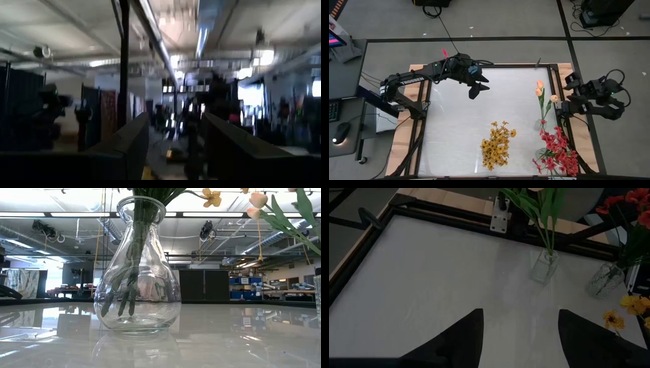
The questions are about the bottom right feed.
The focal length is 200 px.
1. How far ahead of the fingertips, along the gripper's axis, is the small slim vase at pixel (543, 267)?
40cm.
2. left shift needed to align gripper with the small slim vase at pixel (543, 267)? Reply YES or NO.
NO
